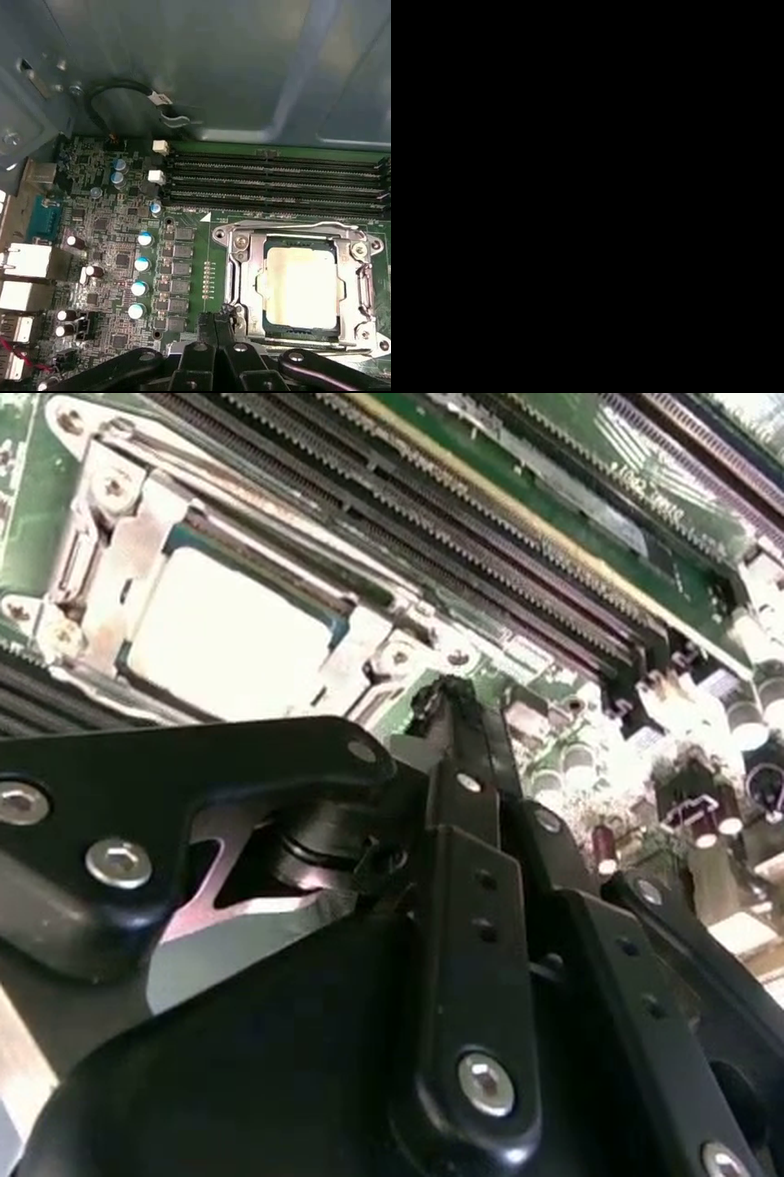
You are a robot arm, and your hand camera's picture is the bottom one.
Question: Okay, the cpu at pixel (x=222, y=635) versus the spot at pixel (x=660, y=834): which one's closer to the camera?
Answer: cpu at pixel (x=222, y=635)

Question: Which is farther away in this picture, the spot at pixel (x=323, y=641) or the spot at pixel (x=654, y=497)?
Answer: spot at pixel (x=323, y=641)

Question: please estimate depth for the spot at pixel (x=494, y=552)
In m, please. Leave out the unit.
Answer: 0.146

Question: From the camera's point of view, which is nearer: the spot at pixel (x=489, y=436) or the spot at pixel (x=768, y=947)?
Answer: spot at pixel (x=489, y=436)

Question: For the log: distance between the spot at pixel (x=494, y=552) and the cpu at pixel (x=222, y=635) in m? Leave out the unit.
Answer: 0.065

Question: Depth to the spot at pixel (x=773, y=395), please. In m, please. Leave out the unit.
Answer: 0.121

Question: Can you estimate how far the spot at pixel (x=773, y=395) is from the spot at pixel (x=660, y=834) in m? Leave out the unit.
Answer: 0.122

